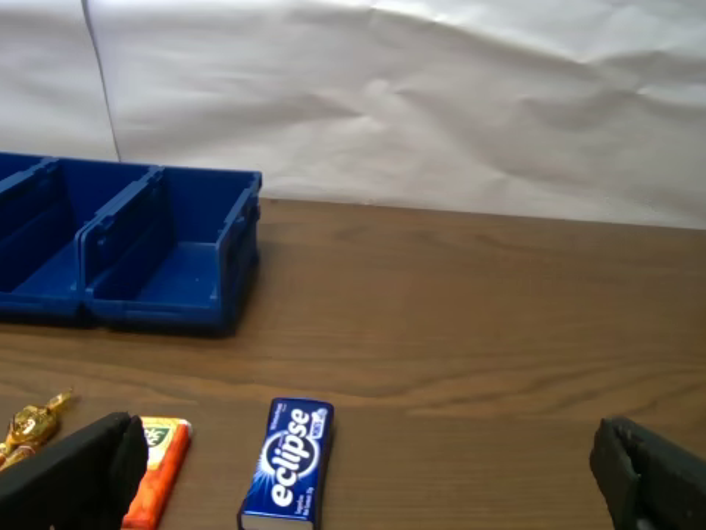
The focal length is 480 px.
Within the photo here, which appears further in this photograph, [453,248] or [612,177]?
[612,177]

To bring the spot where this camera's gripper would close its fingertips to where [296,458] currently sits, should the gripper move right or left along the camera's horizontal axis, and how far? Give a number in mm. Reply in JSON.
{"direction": "left", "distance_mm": 35}

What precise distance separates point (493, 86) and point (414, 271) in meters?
0.24

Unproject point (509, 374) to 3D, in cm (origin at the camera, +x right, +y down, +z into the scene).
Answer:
(11.8, 8.3, 35.7)

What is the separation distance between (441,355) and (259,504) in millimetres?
186

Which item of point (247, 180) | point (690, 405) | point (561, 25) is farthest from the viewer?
point (561, 25)

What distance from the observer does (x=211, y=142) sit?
59.0cm

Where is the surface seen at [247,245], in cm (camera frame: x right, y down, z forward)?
(-8.9, -1.7, 41.6)

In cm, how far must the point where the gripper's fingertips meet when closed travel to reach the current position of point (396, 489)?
19.6

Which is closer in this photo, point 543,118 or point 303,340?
point 303,340

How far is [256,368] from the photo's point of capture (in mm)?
347

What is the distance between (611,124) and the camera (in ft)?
1.81

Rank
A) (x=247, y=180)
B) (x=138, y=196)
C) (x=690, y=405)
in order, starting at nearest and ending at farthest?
(x=690, y=405) → (x=138, y=196) → (x=247, y=180)

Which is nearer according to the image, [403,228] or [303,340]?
[303,340]

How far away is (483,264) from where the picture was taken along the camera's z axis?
500mm

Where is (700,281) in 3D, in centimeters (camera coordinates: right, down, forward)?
(37.3, 1.8, 49.7)

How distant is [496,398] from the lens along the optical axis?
1.099ft

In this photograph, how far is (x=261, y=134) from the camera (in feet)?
1.91

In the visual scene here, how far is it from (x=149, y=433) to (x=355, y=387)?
25.6cm

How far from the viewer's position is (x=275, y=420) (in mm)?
279

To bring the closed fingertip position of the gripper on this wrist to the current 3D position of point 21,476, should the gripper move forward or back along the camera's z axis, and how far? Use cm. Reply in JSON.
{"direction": "back", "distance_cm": 3.1}

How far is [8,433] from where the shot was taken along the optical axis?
0.947 ft

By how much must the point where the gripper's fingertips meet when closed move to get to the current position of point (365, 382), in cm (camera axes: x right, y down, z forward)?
(0.5, 5.2, 24.2)

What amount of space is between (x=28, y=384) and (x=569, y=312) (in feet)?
1.40

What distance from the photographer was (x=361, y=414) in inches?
12.42

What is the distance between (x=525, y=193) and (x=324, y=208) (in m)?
0.26

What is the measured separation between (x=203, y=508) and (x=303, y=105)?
44.1cm
